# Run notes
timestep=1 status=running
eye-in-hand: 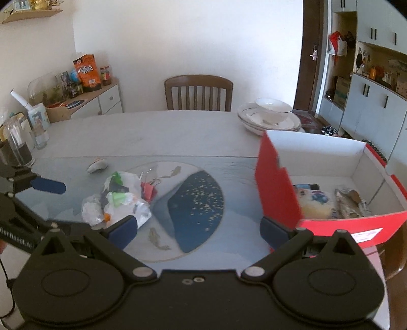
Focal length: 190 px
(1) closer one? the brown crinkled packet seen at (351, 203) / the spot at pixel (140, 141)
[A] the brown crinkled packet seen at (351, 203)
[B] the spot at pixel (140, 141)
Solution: A
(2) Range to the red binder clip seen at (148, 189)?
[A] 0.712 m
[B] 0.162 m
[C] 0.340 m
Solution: C
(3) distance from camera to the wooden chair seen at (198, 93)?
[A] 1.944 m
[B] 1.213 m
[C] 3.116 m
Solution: B
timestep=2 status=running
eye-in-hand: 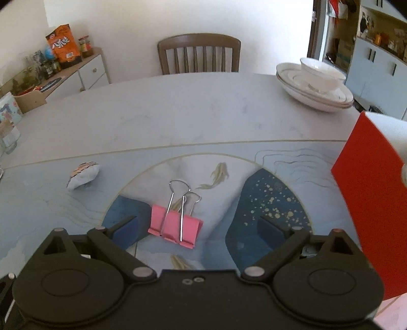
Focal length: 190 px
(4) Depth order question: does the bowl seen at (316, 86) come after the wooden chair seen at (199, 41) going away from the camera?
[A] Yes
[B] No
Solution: B
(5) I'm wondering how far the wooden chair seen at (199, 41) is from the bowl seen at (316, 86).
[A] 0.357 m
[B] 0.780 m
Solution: B
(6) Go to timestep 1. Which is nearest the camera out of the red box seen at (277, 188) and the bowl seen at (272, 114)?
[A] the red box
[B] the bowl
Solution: A
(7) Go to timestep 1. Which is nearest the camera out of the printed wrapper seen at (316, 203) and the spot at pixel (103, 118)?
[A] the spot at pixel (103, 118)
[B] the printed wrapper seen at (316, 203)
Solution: B
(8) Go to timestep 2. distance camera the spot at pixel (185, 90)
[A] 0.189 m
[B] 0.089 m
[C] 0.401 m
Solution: C
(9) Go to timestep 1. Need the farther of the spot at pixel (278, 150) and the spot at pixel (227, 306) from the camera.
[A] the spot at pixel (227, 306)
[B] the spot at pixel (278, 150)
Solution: B
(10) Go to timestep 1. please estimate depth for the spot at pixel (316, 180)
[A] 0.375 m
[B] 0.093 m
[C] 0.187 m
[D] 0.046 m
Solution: A
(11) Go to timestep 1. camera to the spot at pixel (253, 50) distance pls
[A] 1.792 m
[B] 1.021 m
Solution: B
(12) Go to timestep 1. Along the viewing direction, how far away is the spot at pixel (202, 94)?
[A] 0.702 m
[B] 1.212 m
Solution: B
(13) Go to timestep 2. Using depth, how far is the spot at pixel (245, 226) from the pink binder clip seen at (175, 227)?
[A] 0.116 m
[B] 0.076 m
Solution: B
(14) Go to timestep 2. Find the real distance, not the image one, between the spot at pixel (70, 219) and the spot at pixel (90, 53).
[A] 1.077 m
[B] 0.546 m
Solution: A
